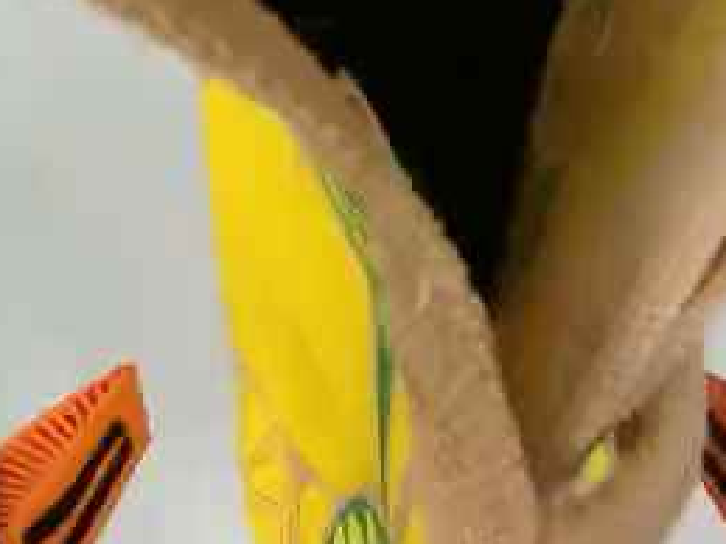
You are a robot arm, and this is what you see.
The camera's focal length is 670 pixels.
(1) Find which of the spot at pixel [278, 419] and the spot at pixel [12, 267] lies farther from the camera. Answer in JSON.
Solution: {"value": "spot at pixel [12, 267]"}
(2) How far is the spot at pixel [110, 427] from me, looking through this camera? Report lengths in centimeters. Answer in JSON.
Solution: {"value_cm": 16}
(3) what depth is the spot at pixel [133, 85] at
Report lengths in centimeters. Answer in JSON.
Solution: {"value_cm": 38}
